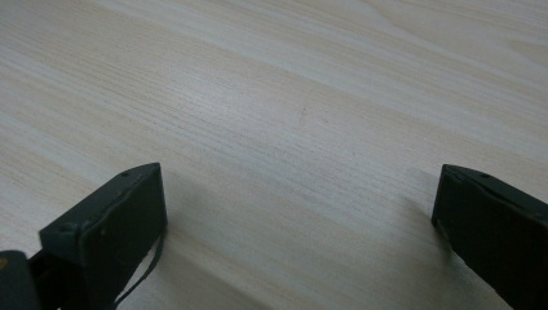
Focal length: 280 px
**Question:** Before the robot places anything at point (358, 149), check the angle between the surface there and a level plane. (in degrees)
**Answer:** 0

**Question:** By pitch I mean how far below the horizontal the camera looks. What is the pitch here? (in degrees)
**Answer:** 63

